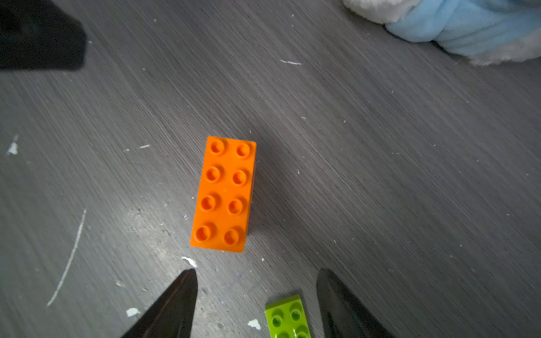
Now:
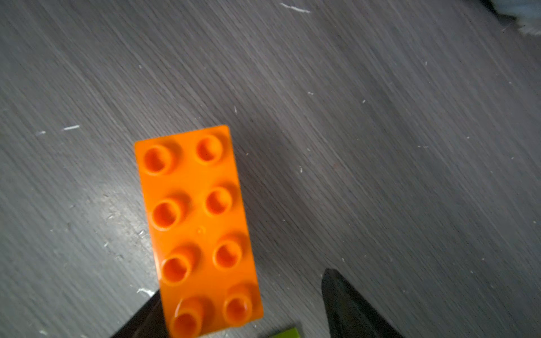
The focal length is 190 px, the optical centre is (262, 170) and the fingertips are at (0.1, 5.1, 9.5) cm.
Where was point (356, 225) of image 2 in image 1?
[344, 214]
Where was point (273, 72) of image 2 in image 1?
[276, 105]
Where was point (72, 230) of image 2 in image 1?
[141, 214]
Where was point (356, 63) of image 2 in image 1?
[337, 95]
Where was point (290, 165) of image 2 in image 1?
[290, 168]
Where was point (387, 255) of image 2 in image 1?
[372, 239]
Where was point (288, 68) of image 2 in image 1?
[286, 102]
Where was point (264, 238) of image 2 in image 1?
[271, 222]
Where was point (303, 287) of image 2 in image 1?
[303, 261]
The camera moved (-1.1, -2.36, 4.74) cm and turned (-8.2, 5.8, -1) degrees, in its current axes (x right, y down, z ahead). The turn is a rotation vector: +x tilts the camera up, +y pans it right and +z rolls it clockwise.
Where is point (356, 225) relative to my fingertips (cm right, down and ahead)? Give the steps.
Same point in image 1: (344, 214)
Lens distortion: small
With the camera's turn undone = (344, 214) rotated by (8.2, -5.8, 1) degrees = (320, 186)
Disparity in y = 186 - 225 = -39 px
Pixels from centre = 186 - 170 = 16 px
Depth = (focal length * move down - pixels from centre * move ahead) / disparity = (190 * (-2.36) - 16 * 4.74) / (-39) = (-448.4 - 75.84) / (-39) = -524.24 / (-39) = 13.4 cm
Right of the camera ≈ 6.6 cm
Down from the camera ≈ 3.7 cm
Offset = (right, down, depth) - fingertips = (6.6, 3.7, 13.4) - (0.1, 5.1, 9.5) = (6.5, -1.4, 3.9) cm
Would closing now pinch that exact spot? no
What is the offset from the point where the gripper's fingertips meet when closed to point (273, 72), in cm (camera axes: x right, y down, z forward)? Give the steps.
Same point in image 1: (276, 105)
Lens distortion: small
With the camera's turn undone = (276, 105) rotated by (8.2, -5.8, 1) degrees = (258, 73)
Disparity in x = 258 - 273 = -15 px
Pixels from centre = 258 - 262 = -4 px
Depth = (focal length * move right - pixels from centre * move ahead) / disparity = (190 * (-1.1) - (-4) * 4.74) / (-15) = (-209 - (-18.96)) / (-15) = -190.04 / (-15) = 12.7 cm
Right of the camera ≈ 0.7 cm
Down from the camera ≈ -6.1 cm
Offset = (right, down, depth) - fingertips = (0.7, -6.1, 12.7) - (0.1, 5.1, 9.5) = (0.6, -11.2, 3.2) cm
Would closing now pinch that exact spot? no
